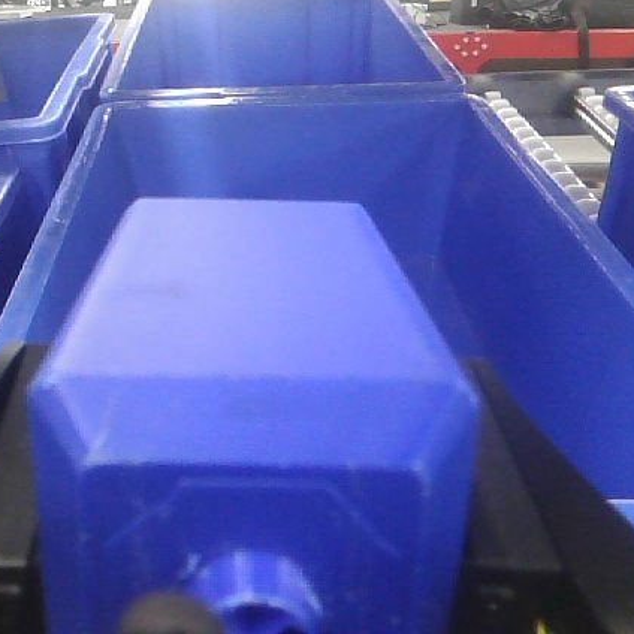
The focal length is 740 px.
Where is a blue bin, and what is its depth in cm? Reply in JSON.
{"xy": [250, 39], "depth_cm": 108.9}
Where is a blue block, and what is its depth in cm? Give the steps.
Position in the image: (253, 402)
Endpoints: (33, 416), (476, 416)
Span in the image = 476 - 33 = 443 px
Physical span: about 4.2 cm
Depth = focal length * physical span / span in the image = 740 * 4.2 / 443 = 7.0 cm
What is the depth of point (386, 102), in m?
0.660
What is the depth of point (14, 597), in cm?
7.5
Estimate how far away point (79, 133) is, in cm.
62.7
